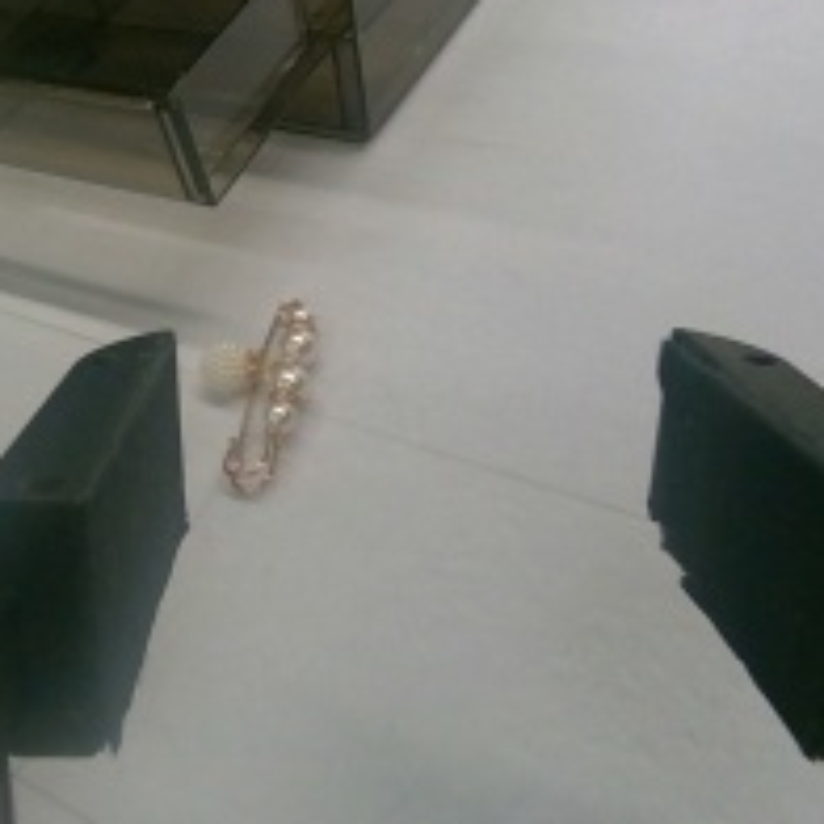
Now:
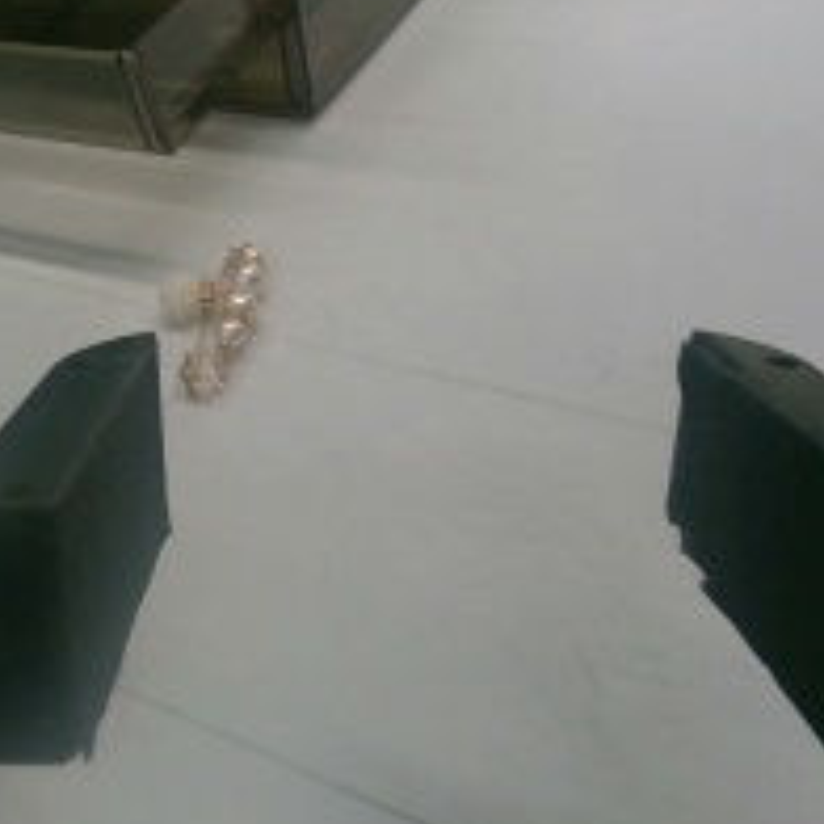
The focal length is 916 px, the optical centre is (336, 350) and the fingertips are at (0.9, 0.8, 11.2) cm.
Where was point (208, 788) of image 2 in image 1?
out of view
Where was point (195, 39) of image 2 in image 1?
[241, 64]
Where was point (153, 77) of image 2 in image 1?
[192, 120]
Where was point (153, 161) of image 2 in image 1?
[194, 207]
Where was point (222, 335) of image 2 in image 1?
[270, 419]
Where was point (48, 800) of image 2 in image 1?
out of view
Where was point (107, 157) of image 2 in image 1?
[144, 200]
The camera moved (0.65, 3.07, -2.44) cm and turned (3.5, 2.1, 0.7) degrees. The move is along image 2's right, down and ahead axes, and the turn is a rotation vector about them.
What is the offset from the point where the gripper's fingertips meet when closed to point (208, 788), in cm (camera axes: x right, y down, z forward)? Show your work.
Same point in image 1: out of view, so can't triangulate
Depth ≈ 14.8 cm
Right of the camera = (x - centre x) × depth / focal length = (208 - 336) × 14.8 / 916 = -2.1 cm
Down from the camera = (y - centre y) × depth / focal length = (788 - 350) × 14.8 / 916 = 7.1 cm
From the fingertips = (right, down, depth) - fingertips = (-2.1, 7.1, 14.8) - (0.9, 0.8, 11.2) = (-3.0, 6.3, 3.6) cm
Between the fingers? no
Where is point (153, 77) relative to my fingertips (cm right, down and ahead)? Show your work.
Same point in image 1: (192, 120)
Lens distortion: small
Corrected for the turn = (192, 120) rotated by (-3.5, -2.1, -0.7) degrees = (157, 179)
Disparity in y = 179 - 77 = 102 px
Pixels from centre = 179 - 350 = -171 px
Depth = (focal length × move down - pixels from centre × move ahead) / disparity = (916 × 3.07 - (-171) × (-2.44)) / 102 = (2812.12 - 417.24) / 102 = 2394.88 / 102 = 23.5 cm
Right of the camera = (x - centre x) × depth / focal length = (153 - 336) × 23.5 / 916 = -4.7 cm
Down from the camera = (y - centre y) × depth / focal length = (77 - 350) × 23.5 / 916 = -7.0 cm
From the fingertips = (right, down, depth) - fingertips = (-4.7, -7.0, 23.5) - (0.9, 0.8, 11.2) = (-5.6, -7.8, 12.3) cm
Between the fingers? no
